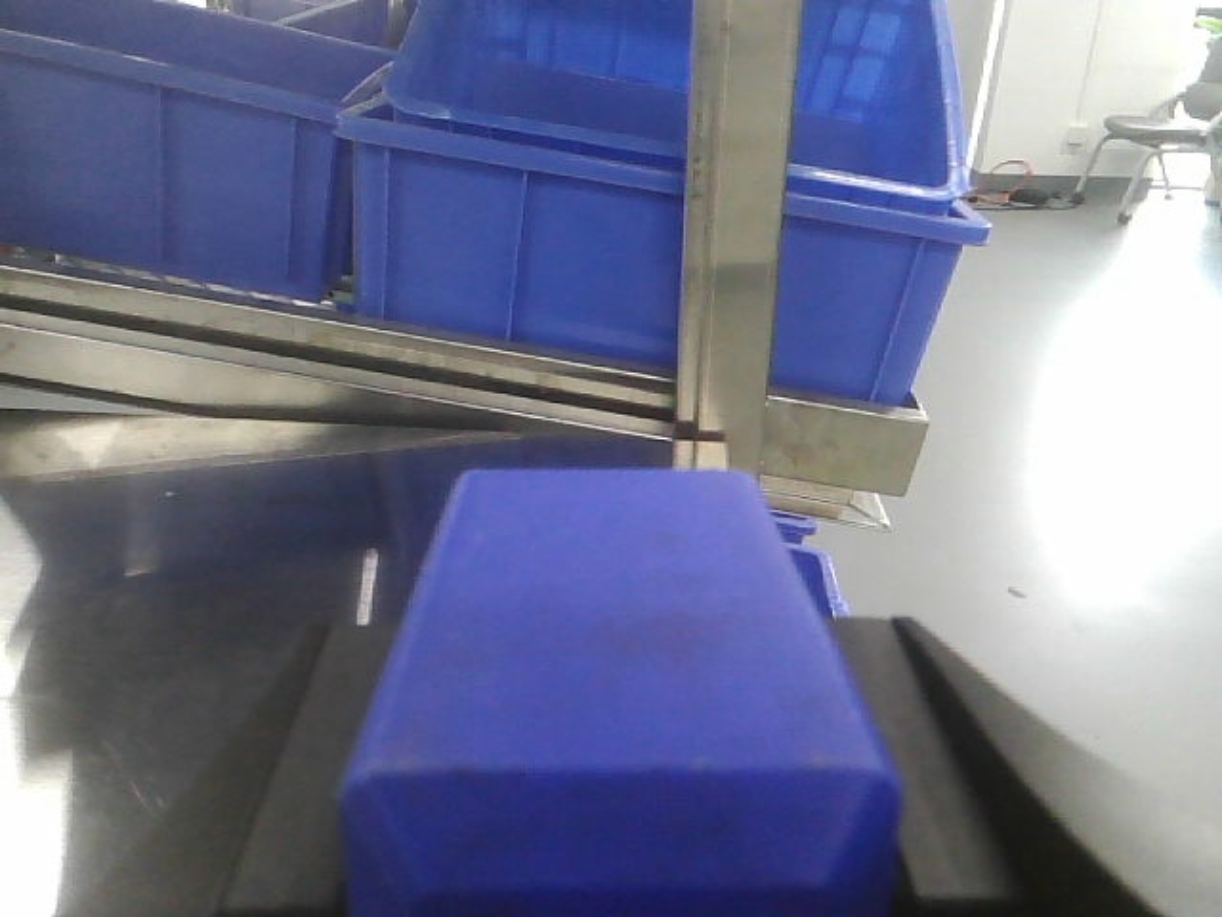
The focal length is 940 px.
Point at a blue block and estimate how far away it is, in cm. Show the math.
Pixel: (617, 725)
Edges: (379, 693), (856, 693)
Apparent size = 856 - 379 = 477 px
Real size: about 3.9 cm
Depth = focal length * real size / apparent size = 940 * 3.9 / 477 = 7.7 cm
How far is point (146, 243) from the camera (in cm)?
76.5
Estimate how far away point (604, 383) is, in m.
0.71
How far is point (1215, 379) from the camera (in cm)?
253.3
